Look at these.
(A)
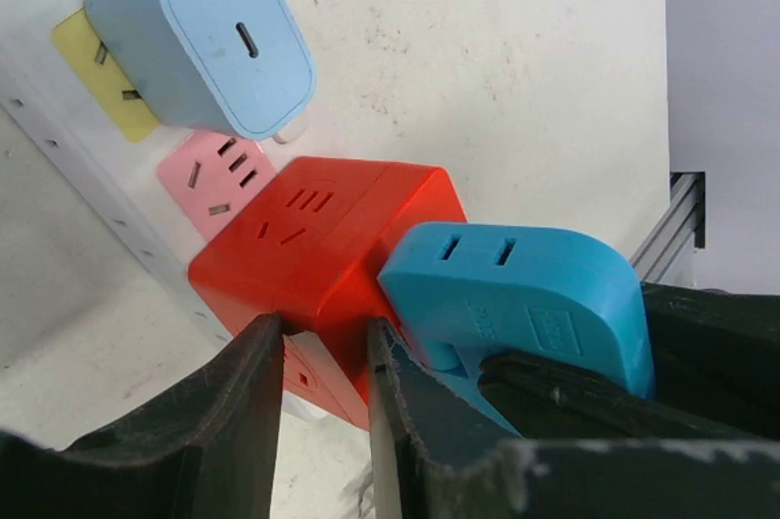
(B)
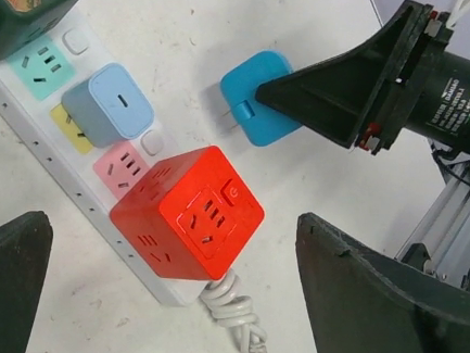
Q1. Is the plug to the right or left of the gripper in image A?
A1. Left.

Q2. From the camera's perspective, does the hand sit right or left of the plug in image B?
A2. Right.

